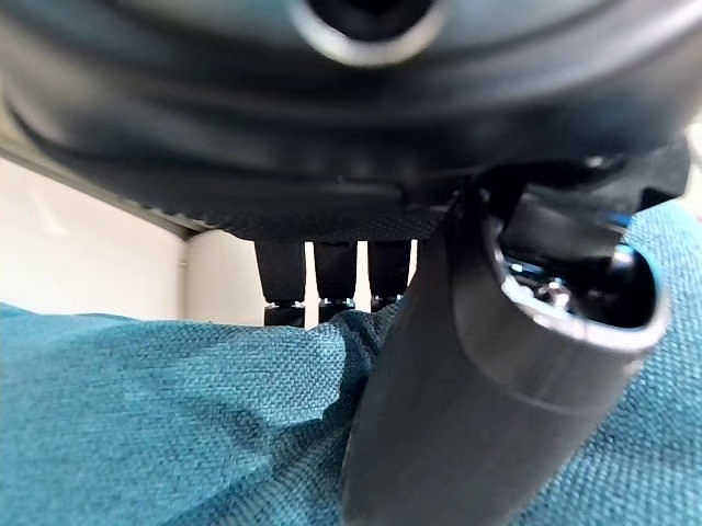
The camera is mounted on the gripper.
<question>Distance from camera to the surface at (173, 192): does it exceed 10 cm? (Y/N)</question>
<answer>N</answer>
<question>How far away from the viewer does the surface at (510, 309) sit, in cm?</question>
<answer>5.8 cm</answer>
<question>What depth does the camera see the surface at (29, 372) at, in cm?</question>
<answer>11.3 cm</answer>
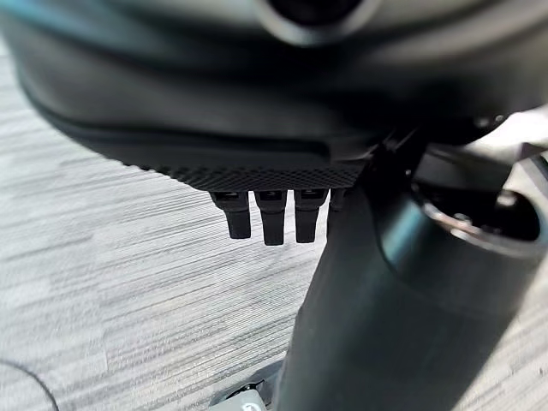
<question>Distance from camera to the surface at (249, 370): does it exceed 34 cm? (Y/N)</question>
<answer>Y</answer>
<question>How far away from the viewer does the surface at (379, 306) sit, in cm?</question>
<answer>6.7 cm</answer>
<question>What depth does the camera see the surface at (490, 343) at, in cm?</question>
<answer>6.5 cm</answer>
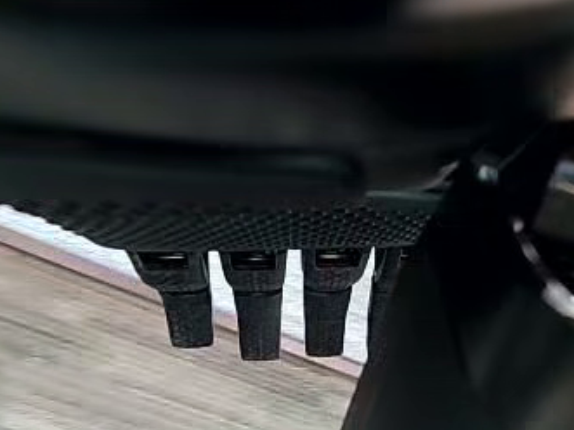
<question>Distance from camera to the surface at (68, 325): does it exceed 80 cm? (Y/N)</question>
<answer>N</answer>
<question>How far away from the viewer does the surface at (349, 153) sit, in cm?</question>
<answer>6.3 cm</answer>
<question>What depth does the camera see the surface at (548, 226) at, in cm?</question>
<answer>6.0 cm</answer>
